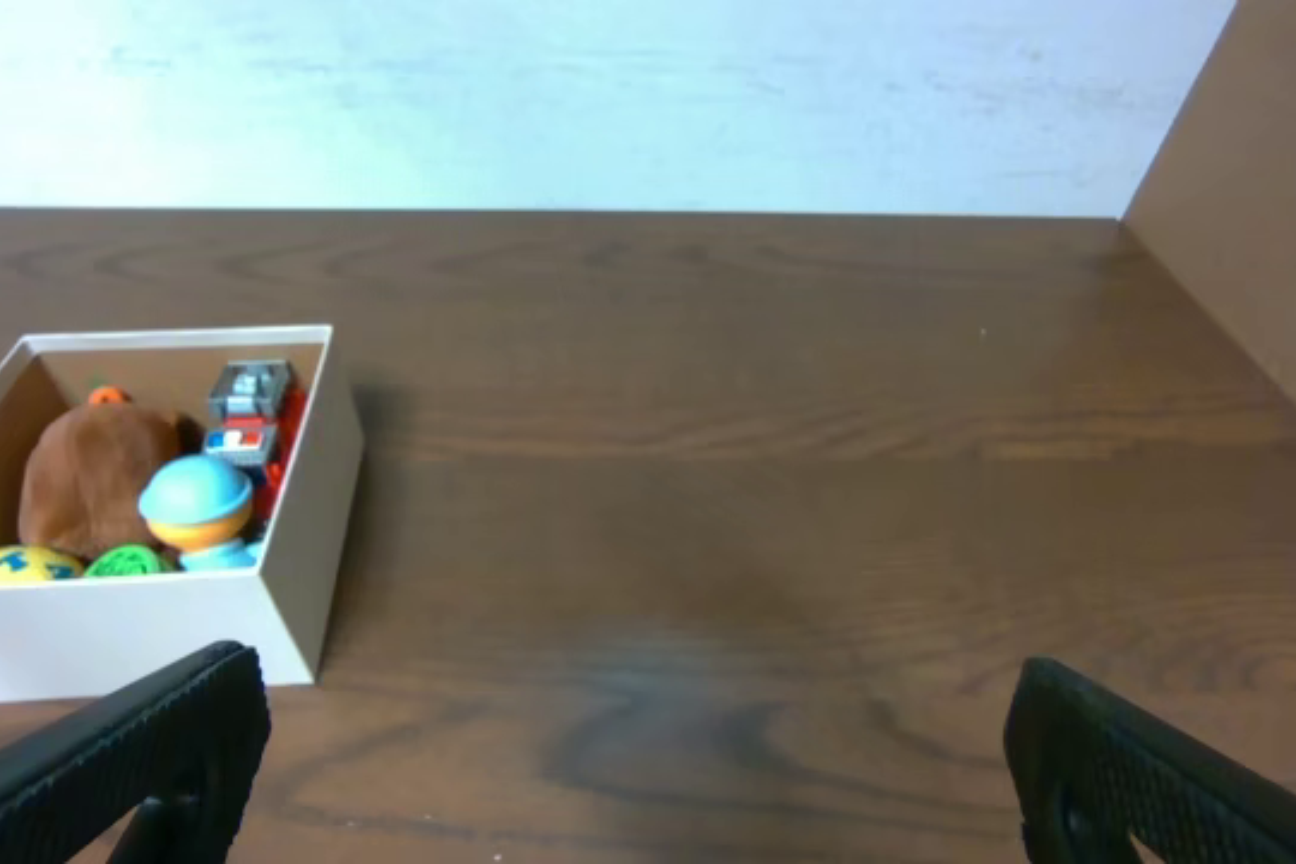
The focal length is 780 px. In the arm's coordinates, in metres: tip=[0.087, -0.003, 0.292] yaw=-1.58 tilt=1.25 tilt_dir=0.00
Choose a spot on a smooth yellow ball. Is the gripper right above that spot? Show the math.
Smooth yellow ball: at (15, 565)
Going straight down, the gripper lands: below the image
Error right in the image ≈ -0.307 m
Error up in the image ≈ 0.186 m
Image right, in the arm's axes = (cos(yaw), sin(yaw)) = (cos(-1.58), sin(-1.58)) = (-0.009, -1.000)
Image up, in the arm's axes = (-sin(yaw), cos(yaw)) = (1.000, -0.009)
Move = error right × image right + error up × image up = -0.307 × (-0.009, -1.000) + 0.186 × (1.000, -0.009) = (0.189, 0.305) m
Target = tip + move = (0.087, -0.003) + (0.189, 0.305) = (0.276, 0.302) m
Length of the move = √(0.189² + 0.305²) = 0.359 m
Lined up (within 0.02 m)? 0.359 ≥ 0.02, so no
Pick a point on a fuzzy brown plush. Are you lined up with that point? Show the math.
Fuzzy brown plush: at (106, 445)
Going straight down, the gripper lands: below the image
Error right in the image ≈ -0.289 m
Error up in the image ≈ 0.256 m
Image right, in the arm's axes = (cos(yaw), sin(yaw)) = (cos(-1.58), sin(-1.58)) = (-0.009, -1.000)
Image up, in the arm's axes = (-sin(yaw), cos(yaw)) = (1.000, -0.009)
Move = error right × image right + error up × image up = -0.289 × (-0.009, -1.000) + 0.256 × (1.000, -0.009) = (0.259, 0.287) m
Target = tip + move = (0.087, -0.003) + (0.259, 0.287) = (0.346, 0.284) m
Length of the move = √(0.259² + 0.287²) = 0.387 m
Lined up (within 0.02 m)? 0.387 ≥ 0.02, so no
